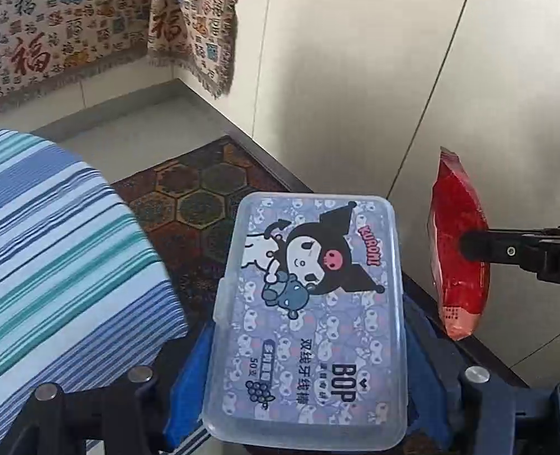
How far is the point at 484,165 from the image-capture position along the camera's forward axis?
447mm

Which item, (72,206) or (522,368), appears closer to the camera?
(72,206)

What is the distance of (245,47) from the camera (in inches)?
29.69

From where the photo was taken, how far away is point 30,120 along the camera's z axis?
2.645ft

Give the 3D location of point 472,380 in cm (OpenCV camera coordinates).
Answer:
(4.6, 3.9, 6.8)

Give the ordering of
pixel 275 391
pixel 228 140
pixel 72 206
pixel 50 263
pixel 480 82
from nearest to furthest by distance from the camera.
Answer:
1. pixel 275 391
2. pixel 50 263
3. pixel 72 206
4. pixel 480 82
5. pixel 228 140

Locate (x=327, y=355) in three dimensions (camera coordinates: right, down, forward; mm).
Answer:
(14, 41, 103)

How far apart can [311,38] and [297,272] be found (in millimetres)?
611

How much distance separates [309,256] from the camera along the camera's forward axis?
12.3cm

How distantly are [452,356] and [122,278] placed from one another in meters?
0.192

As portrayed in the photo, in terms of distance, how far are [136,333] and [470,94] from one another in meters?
0.499

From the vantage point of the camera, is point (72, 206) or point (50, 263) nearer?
point (50, 263)

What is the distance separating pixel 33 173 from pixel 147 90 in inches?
36.51

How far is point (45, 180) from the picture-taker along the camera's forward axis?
0.250m

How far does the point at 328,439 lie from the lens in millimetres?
89

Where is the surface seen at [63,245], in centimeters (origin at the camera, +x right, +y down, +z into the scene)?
(-15.7, 1.4, 21.0)

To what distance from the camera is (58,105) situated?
0.848 m

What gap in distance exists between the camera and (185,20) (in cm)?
80.0

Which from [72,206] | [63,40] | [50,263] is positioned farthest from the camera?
[63,40]

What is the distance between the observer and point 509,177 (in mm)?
420

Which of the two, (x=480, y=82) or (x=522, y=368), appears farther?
(x=522, y=368)

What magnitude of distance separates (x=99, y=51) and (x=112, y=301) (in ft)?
3.158

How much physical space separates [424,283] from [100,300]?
624 millimetres
